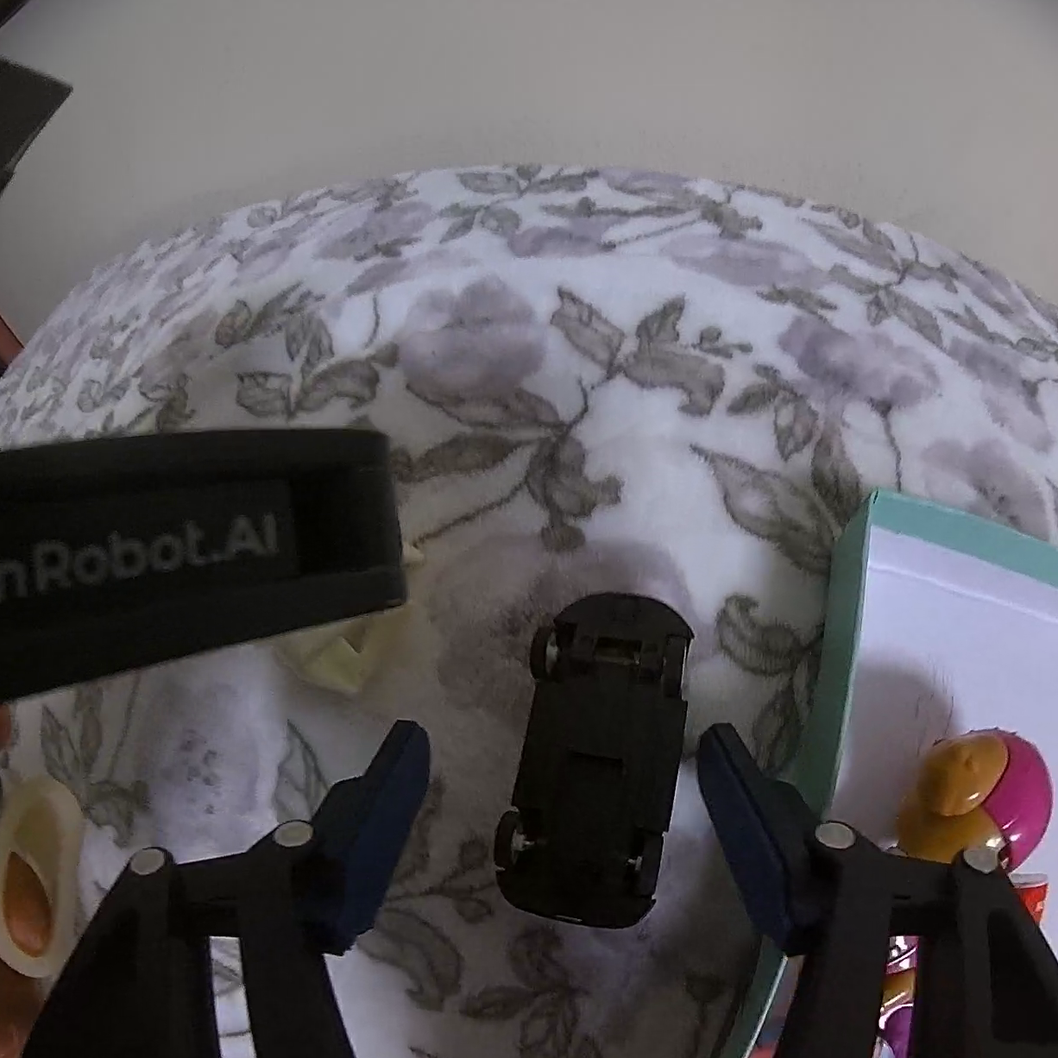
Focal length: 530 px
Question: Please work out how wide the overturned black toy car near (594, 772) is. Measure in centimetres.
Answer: 3.4

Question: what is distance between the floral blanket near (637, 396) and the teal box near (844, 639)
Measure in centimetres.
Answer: 10.5

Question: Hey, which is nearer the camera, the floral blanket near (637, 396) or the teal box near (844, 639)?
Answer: teal box

